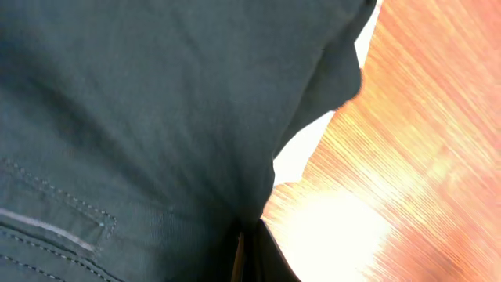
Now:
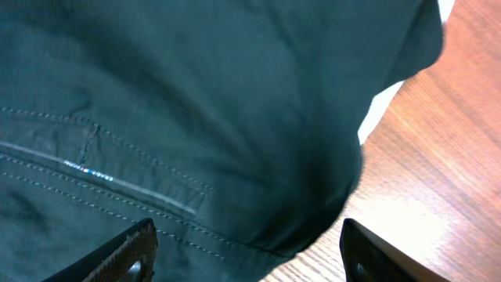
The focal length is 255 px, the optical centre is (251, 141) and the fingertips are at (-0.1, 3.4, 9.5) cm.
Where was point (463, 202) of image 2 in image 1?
[385, 208]
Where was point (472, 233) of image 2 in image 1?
[394, 234]
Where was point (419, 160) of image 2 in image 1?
[349, 174]
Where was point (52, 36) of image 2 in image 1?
out of view
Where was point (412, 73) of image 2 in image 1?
[340, 103]
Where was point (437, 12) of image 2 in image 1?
[354, 58]
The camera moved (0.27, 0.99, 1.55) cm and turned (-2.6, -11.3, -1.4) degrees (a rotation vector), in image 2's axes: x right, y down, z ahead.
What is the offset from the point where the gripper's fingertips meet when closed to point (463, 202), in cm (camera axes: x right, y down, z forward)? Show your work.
Same point in image 1: (385, 208)
Lens distortion: small
Corrected for the turn = (385, 208) rotated by (2.6, 11.3, 1.4) degrees = (454, 208)
Disparity in x = 454 - 463 = -9 px, too small to triangulate
Estimated depth ≈ 23.4 cm
Right of the camera ≈ 19.7 cm
Down from the camera ≈ 5.7 cm
From the fingertips = (right, down, depth) - fingertips = (19.7, 5.7, 23.4) - (-0.1, 3.4, 9.5) = (19.8, 2.3, 13.9) cm
Between the fingers? no
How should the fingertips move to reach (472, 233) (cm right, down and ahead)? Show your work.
Same point in image 1: (394, 234)
Lens distortion: small
Corrected for the turn = (394, 234) rotated by (2.6, 11.3, 1.4) degrees = (463, 238)
Disparity in x = 463 - 472 = -9 px, too small to triangulate
Estimated depth ≈ 24.0 cm
Right of the camera ≈ 21.1 cm
Down from the camera ≈ 8.7 cm
From the fingertips = (right, down, depth) - fingertips = (21.1, 8.7, 24.0) - (-0.1, 3.4, 9.5) = (21.2, 5.3, 14.5) cm
Between the fingers? no
